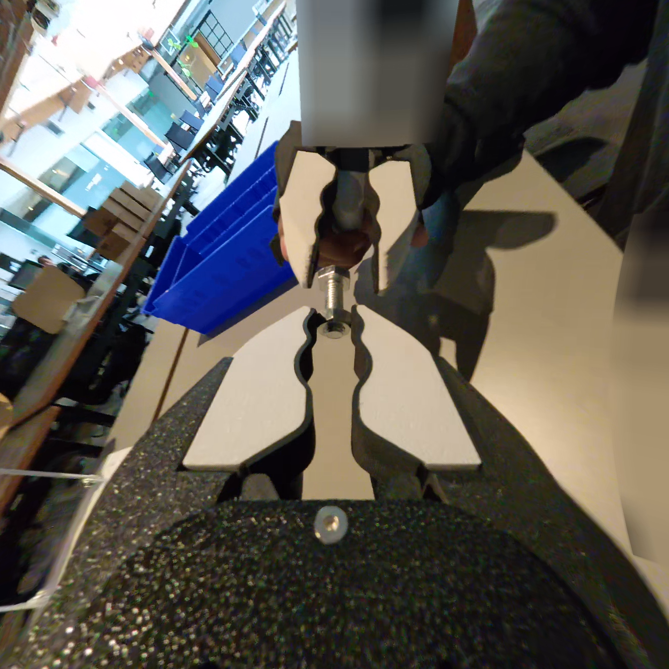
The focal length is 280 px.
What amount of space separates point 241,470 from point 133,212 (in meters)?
2.949

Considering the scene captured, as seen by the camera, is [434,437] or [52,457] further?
[52,457]

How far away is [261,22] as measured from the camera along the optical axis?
465.2 cm

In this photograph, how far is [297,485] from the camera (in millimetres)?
244

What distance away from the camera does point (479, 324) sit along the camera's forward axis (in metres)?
0.218

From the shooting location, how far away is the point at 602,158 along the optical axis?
0.910 ft

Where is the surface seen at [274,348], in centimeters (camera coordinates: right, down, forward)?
(-2.1, 0.5, 10.0)

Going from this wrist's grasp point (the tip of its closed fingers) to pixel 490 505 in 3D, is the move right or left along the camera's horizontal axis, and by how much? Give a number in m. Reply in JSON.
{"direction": "right", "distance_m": 0.032}

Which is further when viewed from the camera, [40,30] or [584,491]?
[40,30]

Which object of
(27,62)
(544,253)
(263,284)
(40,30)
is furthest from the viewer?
(27,62)

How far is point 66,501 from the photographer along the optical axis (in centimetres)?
242.3

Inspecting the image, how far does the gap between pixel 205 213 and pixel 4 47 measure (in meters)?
6.753

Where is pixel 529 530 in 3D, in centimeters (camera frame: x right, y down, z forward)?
(3.7, 3.7, 5.3)

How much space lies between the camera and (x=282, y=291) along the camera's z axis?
1.370 feet

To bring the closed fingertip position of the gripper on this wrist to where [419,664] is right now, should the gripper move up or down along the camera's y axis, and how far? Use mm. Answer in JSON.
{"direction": "down", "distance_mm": 53}

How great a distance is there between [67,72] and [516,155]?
24.527 ft

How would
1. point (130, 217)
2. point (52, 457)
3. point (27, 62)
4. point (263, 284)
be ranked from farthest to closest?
point (27, 62)
point (130, 217)
point (52, 457)
point (263, 284)

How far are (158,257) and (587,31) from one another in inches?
117.29

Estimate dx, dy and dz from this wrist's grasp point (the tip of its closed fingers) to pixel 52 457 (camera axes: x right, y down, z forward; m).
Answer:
(-1.253, 0.557, 1.103)

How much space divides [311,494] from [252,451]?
0.197m

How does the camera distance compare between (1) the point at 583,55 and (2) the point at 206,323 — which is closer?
(1) the point at 583,55

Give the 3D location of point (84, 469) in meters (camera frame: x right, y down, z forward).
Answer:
(-2.290, 1.234, 2.571)

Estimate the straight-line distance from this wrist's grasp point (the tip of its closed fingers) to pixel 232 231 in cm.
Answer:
49.0

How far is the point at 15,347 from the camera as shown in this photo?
183.8 cm

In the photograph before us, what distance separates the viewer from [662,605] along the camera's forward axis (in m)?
0.116

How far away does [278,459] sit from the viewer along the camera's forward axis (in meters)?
0.067

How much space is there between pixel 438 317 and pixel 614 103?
0.416 metres
